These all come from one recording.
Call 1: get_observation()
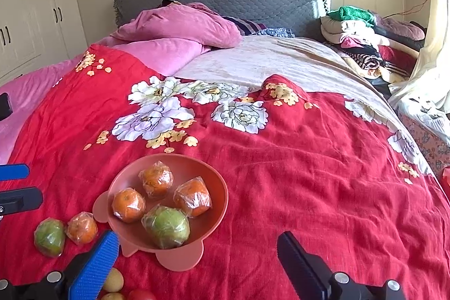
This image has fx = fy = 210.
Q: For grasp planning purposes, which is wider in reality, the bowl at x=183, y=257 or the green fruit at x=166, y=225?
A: The bowl.
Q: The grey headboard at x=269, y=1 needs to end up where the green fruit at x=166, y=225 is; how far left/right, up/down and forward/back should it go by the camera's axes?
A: Left: 654 mm / down: 1554 mm / back: 1070 mm.
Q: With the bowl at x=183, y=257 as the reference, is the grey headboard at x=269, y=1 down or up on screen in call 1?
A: Up.
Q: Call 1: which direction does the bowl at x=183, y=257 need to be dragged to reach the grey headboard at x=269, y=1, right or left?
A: Right.
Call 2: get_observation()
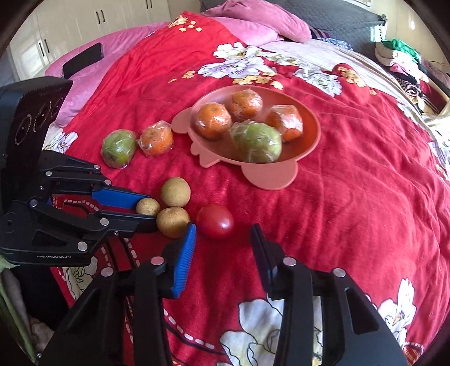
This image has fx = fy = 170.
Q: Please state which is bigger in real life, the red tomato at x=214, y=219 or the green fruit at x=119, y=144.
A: The green fruit.
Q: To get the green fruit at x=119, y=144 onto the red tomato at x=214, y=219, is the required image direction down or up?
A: Down.
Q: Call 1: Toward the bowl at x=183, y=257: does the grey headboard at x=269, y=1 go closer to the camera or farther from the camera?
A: Closer.
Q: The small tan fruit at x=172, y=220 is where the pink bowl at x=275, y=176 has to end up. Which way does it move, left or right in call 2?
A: Left.
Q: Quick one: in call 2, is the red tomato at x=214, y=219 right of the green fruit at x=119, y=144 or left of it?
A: Right.
